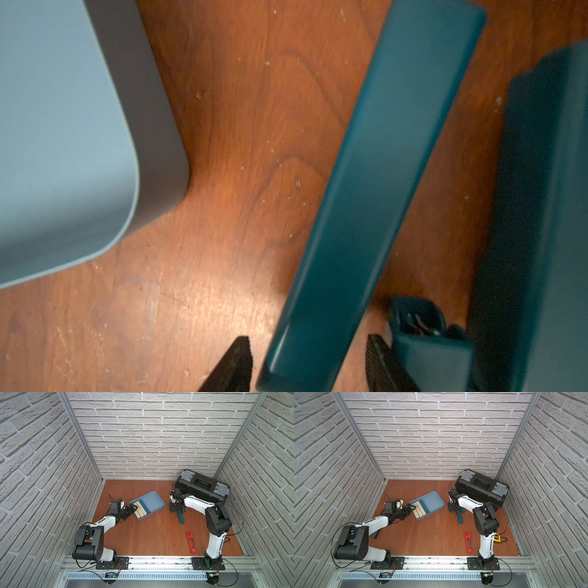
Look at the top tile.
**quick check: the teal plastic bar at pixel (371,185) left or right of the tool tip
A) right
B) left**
A

